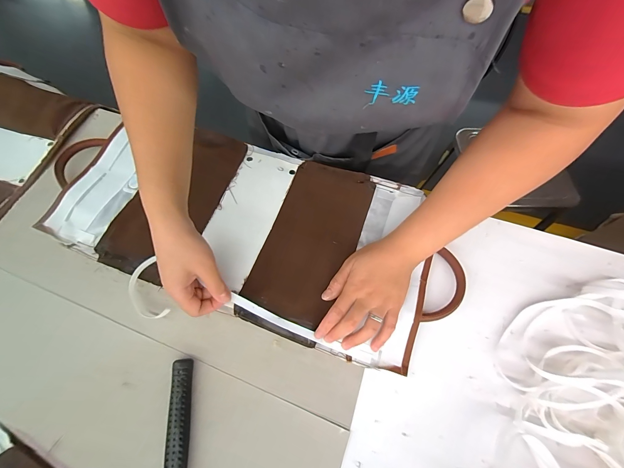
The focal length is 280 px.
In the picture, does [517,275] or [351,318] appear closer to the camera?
[351,318]

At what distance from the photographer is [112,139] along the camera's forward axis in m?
0.45

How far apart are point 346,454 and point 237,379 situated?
0.451 feet

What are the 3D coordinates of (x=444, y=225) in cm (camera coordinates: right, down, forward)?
(14.2, -0.9, 29.7)

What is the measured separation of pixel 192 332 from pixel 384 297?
0.23m

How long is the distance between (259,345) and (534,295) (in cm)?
35.5

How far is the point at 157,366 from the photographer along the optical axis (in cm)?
32.1

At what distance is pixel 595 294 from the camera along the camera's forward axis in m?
0.32

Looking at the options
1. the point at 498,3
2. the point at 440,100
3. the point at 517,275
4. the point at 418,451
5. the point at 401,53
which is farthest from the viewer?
the point at 517,275

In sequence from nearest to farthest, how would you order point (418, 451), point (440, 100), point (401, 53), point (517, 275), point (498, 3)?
point (498, 3), point (401, 53), point (440, 100), point (418, 451), point (517, 275)

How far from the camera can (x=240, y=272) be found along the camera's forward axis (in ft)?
1.19

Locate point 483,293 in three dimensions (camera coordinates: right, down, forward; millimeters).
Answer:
(226, 78, 365)

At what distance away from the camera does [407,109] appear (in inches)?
8.33

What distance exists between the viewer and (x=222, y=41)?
202 millimetres

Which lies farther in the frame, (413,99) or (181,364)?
(181,364)

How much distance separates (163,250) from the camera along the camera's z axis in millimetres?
278

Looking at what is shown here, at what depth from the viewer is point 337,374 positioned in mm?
314

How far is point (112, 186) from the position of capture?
418 millimetres

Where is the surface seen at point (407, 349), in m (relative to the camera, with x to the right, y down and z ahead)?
(0.111, 0.134, 0.321)

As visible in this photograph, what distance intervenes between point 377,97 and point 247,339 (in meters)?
0.29

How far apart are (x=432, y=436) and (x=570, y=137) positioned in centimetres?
31.3

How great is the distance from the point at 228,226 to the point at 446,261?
0.30m
